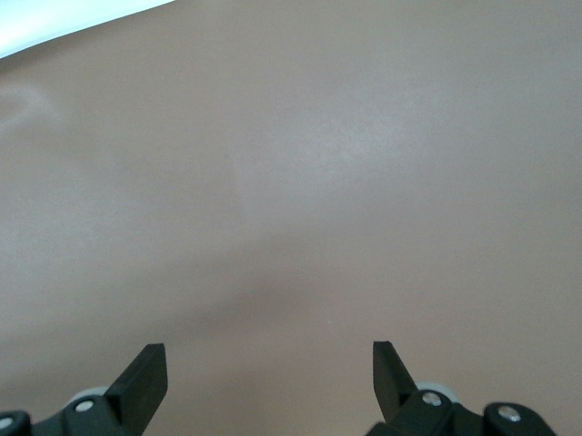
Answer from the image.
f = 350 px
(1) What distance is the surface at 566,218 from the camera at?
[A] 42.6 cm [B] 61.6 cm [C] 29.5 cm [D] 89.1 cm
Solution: B
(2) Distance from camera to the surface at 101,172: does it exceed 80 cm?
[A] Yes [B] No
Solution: B
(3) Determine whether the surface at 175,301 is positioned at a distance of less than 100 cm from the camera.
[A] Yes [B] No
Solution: A
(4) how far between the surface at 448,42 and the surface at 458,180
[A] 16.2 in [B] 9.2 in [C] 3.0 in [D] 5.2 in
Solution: B
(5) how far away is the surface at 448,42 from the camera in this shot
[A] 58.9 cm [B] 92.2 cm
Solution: A
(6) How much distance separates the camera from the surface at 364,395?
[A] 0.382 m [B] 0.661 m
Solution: B
